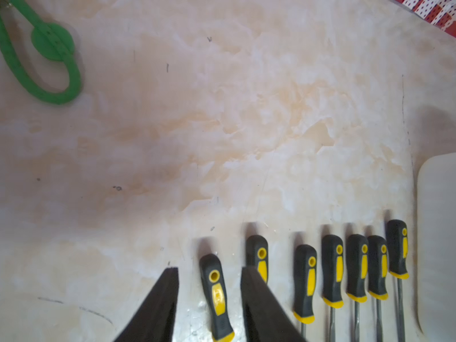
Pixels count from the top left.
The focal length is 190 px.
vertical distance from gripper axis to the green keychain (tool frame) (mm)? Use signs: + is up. 100
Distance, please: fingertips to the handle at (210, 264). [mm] 47
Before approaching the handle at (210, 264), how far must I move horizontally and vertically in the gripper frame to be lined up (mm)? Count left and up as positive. -1, -34
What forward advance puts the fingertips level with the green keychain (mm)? 79
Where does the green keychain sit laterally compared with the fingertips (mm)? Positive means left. 98
